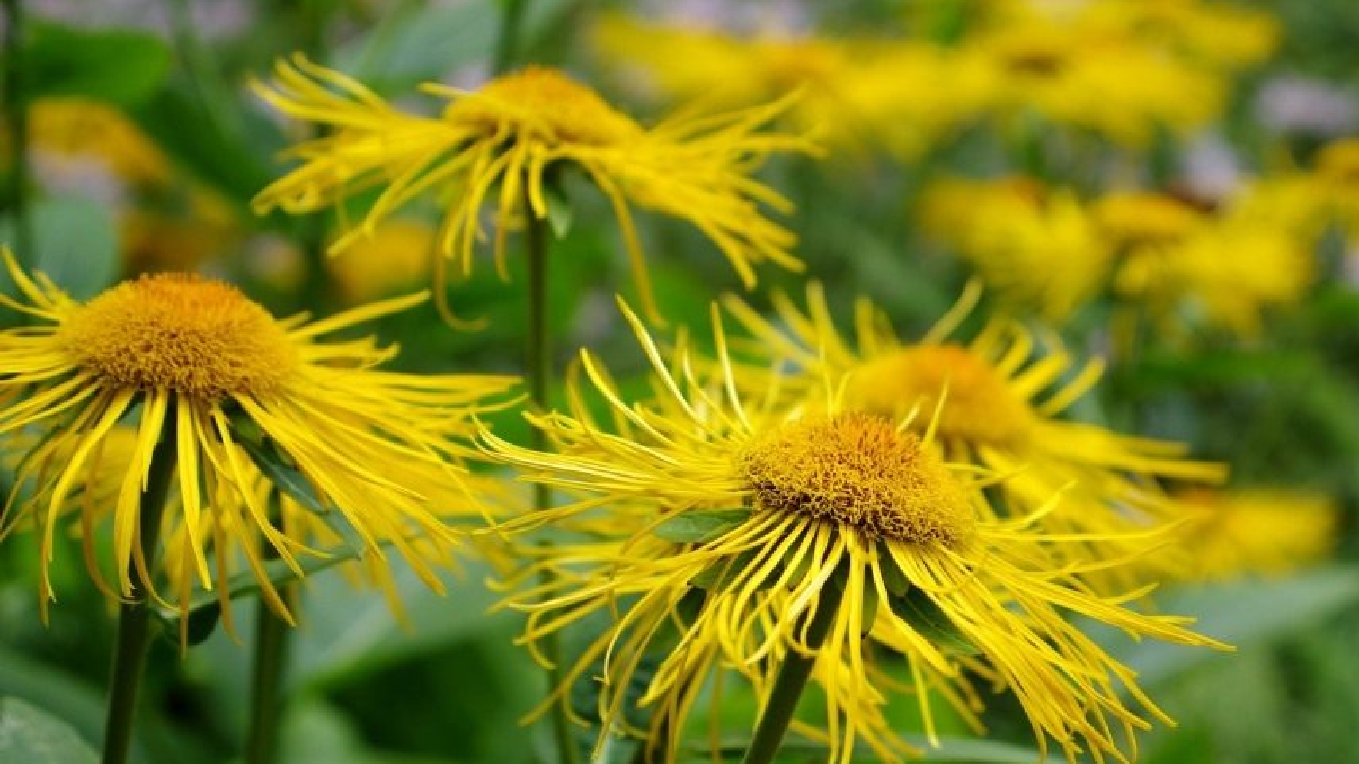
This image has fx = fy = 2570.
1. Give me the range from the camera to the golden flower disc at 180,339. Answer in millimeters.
I'd estimate 322 millimeters.
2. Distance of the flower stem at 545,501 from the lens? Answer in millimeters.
Close to 358 millimeters.
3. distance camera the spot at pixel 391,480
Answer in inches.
Its depth is about 13.1 inches.
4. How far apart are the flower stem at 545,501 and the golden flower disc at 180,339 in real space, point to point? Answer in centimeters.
Estimated: 5.9 centimeters.
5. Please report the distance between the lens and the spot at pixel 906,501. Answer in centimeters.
31.4 centimeters.
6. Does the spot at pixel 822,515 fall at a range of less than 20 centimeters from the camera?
no
